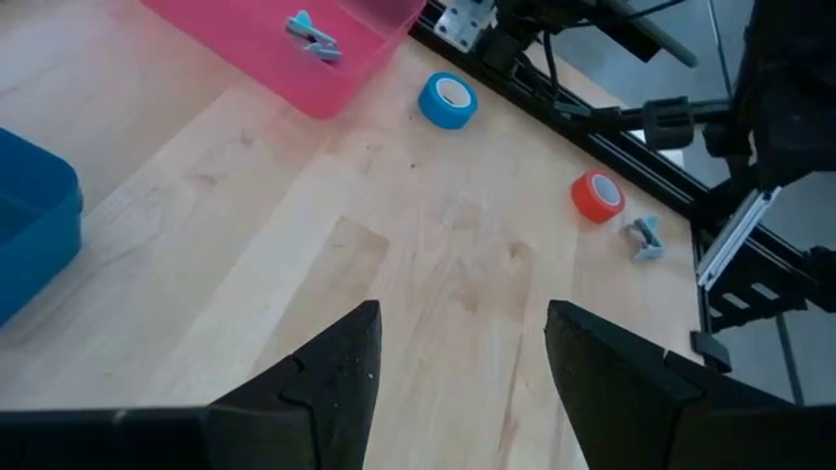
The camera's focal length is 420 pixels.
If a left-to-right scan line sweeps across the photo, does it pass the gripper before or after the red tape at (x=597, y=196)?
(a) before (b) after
a
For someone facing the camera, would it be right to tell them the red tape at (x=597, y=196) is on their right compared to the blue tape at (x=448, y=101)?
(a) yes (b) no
b
